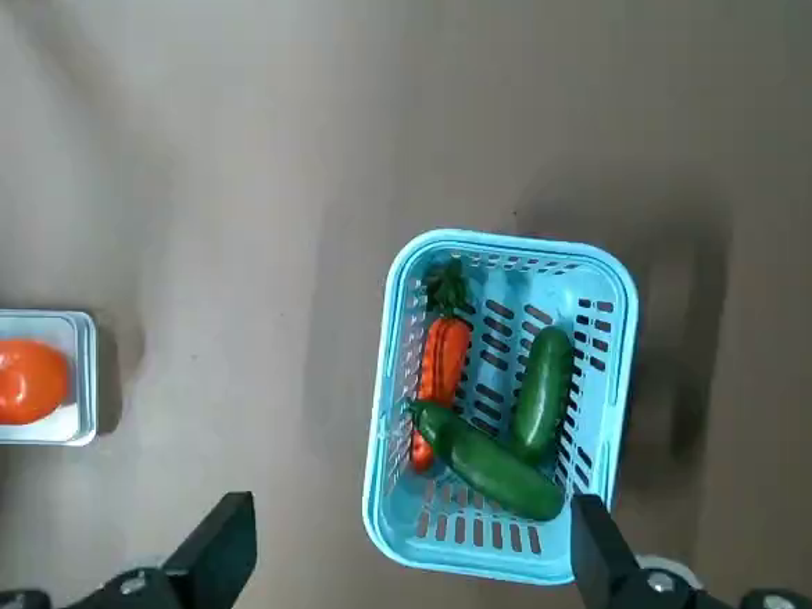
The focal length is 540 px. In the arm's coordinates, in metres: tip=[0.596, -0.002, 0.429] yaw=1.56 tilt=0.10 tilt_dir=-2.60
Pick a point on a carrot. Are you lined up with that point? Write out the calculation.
Carrot: at (442, 362)
Where the gripper would land: (459, 353)
Offset right in the image ~ -0.018 m
Offset up in the image ~ -0.009 m
Image right, in the arm's axes = (cos(yaw), sin(yaw)) = (cos(1.56), sin(1.56)) = (0.011, 1.000)
Image up, in the arm's axes = (-sin(yaw), cos(yaw)) = (-1.000, 0.011)
Move = offset right * image right + offset up * image up = -0.018 * (0.011, 1.000) + (-0.009) * (-1.000, 0.011) = (0.009, -0.018) m
Target = tip + move = (0.596, -0.002) + (0.009, -0.018) = (0.605, -0.020) m
Distance to move = sqrt(0.009**2 + (-0.018)**2) = 0.02012 m
Lined up (within 0.02 m)? 0.02012 >= 0.02, so no
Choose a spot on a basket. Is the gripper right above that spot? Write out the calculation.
Basket: at (507, 246)
Where the gripper would land: (459, 353)
Offset right in the image ~ 0.042 m
Offset up in the image ~ 0.096 m
Image right, in the arm's axes = (cos(yaw), sin(yaw)) = (cos(1.56), sin(1.56)) = (0.011, 1.000)
Image up, in the arm's axes = (-sin(yaw), cos(yaw)) = (-1.000, 0.011)
Move = offset right * image right + offset up * image up = 0.042 * (0.011, 1.000) + 0.096 * (-1.000, 0.011) = (-0.096, 0.043) m
Target = tip + move = (0.596, -0.002) + (-0.096, 0.043) = (0.500, 0.041) m
Distance to move = sqrt((-0.096)**2 + 0.043**2) = 0.105 m
Lined up (within 0.02 m)? 0.105 >= 0.02, so no
